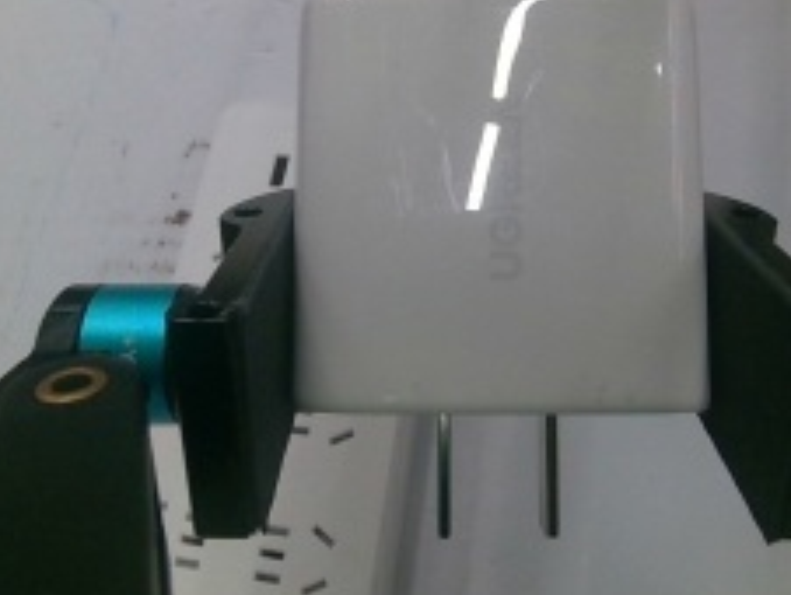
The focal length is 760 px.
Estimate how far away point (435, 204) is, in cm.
9.3
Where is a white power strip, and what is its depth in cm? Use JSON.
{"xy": [281, 593], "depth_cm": 21.3}
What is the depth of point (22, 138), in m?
0.336
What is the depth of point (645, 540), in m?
0.229
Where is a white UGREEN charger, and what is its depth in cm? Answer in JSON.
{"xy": [498, 197], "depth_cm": 9.3}
